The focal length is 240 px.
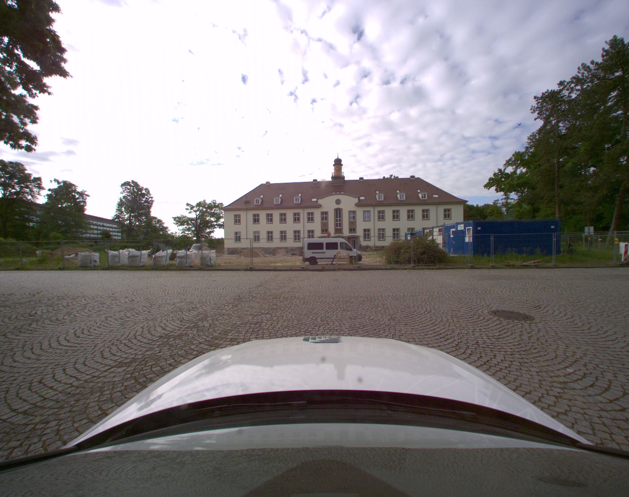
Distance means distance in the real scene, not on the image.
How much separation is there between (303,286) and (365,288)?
2165 mm

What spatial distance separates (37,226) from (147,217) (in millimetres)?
26432

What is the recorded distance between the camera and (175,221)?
77593 mm

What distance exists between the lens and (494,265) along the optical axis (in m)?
14.3

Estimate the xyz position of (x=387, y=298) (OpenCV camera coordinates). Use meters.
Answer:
(1.91, 1.41, 6.52)

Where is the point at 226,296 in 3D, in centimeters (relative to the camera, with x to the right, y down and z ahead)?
(-278, 145, 705)

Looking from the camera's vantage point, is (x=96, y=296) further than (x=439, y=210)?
No

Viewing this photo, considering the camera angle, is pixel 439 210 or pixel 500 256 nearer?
pixel 500 256

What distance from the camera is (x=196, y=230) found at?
76.8 m

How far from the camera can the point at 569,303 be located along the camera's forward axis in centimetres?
565

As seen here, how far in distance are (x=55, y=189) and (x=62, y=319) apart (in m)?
97.7

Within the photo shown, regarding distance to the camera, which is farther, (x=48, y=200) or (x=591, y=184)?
(x=48, y=200)

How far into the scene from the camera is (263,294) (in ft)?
24.1

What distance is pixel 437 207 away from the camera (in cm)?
4735

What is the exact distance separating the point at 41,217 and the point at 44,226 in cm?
816

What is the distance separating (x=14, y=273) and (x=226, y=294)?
18.6 metres

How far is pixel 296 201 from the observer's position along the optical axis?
51194 mm

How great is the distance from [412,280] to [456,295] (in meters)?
2.78

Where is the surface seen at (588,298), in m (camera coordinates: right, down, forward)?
(7.11, 1.33, 6.20)

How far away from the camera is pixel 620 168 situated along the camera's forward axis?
23235 mm

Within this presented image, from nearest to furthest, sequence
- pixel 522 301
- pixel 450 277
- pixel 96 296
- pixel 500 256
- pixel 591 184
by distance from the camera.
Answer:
pixel 522 301 → pixel 96 296 → pixel 450 277 → pixel 500 256 → pixel 591 184

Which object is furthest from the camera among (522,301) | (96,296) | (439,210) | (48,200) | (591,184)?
(48,200)

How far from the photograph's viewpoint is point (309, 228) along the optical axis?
49835mm
